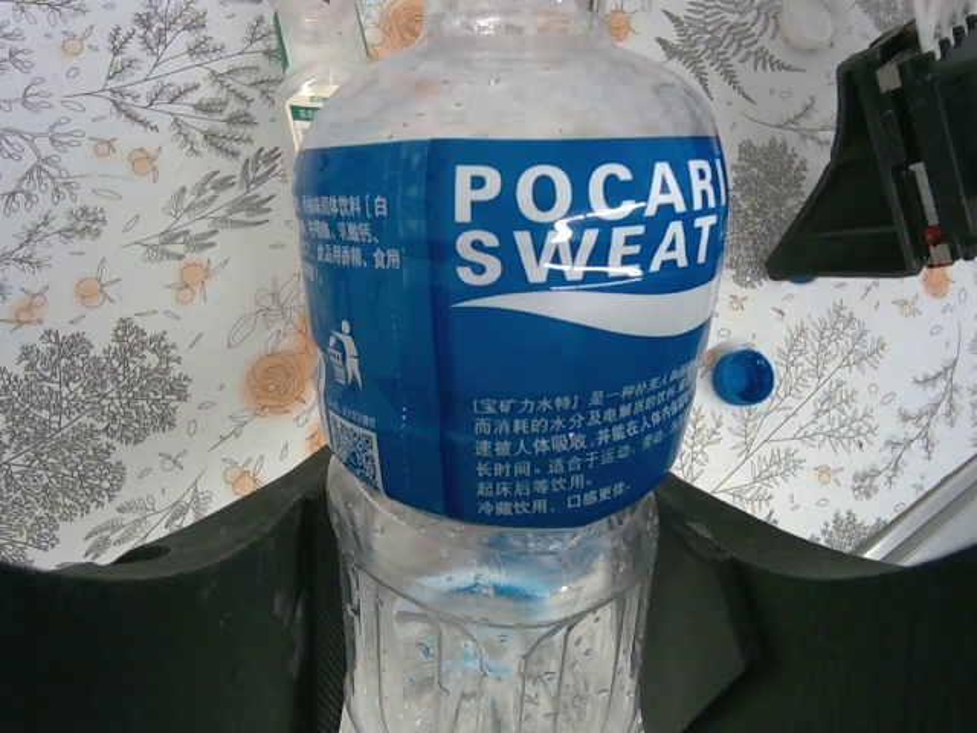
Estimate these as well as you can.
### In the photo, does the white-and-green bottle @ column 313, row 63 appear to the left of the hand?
yes

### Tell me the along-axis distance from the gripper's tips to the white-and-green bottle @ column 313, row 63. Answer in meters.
0.199

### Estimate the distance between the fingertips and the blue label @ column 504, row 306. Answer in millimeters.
87

